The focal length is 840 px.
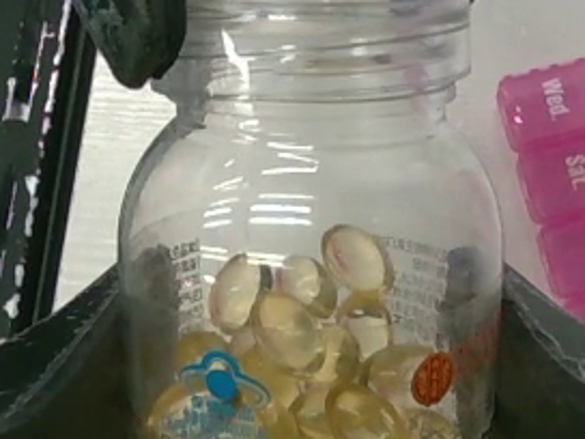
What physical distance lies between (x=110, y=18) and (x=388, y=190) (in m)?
0.035

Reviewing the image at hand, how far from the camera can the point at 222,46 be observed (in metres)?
0.093

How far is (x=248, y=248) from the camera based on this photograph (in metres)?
0.093

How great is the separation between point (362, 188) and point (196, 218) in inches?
0.77

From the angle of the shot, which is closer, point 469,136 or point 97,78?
point 469,136

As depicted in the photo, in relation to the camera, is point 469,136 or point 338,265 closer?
point 338,265

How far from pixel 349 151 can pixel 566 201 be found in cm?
22.7

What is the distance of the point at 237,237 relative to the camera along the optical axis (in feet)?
0.309

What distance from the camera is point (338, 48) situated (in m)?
0.090

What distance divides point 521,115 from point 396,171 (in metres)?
0.228

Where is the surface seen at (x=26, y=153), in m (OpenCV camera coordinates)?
(-0.109, -0.027, 0.348)

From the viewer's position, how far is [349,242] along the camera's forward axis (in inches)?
3.61

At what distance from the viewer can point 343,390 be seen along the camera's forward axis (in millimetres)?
94

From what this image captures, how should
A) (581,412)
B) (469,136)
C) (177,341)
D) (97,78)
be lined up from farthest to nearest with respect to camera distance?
(97,78) > (469,136) > (177,341) > (581,412)

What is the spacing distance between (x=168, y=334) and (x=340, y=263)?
0.075ft

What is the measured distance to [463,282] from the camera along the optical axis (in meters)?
0.098

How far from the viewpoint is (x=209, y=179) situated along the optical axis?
0.096 m

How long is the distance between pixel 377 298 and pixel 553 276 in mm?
222

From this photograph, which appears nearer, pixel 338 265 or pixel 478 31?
pixel 338 265

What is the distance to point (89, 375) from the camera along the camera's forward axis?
9.4 cm

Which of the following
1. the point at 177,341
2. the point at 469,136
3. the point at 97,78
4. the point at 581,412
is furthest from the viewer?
the point at 97,78

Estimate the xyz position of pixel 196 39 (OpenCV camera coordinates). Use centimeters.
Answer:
(-1.1, -2.0, 9.4)

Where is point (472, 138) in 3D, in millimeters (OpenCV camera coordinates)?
(71, -32, 329)
